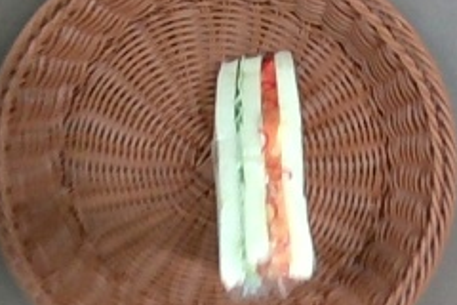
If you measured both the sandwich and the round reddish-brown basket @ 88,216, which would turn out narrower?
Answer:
sandwich
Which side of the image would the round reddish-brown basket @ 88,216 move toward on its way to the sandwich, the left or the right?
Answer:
right
